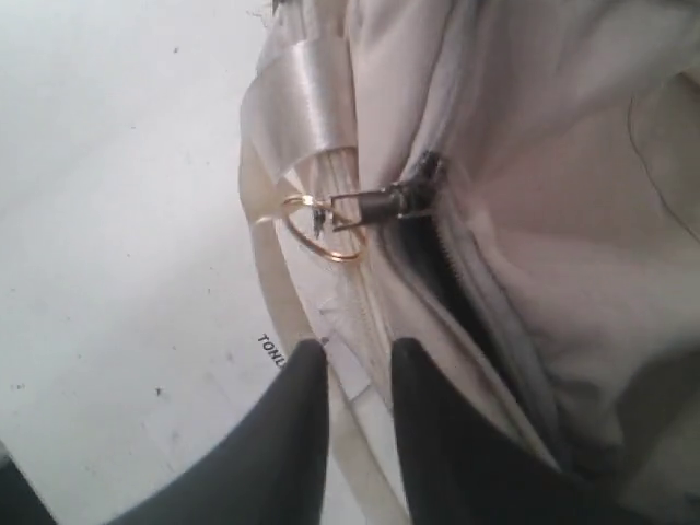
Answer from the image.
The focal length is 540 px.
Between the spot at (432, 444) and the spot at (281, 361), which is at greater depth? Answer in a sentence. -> I think the spot at (281, 361).
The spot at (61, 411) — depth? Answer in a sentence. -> I'd say 294 mm.
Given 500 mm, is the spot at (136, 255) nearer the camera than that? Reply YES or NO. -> YES.
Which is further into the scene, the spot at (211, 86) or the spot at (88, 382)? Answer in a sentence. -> The spot at (211, 86) is deeper.
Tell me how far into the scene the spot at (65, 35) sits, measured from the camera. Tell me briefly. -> Looks like 362 mm.
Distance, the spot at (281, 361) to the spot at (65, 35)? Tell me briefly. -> Roughly 260 mm.
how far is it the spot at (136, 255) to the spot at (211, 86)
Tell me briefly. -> Best guess: 120 mm.
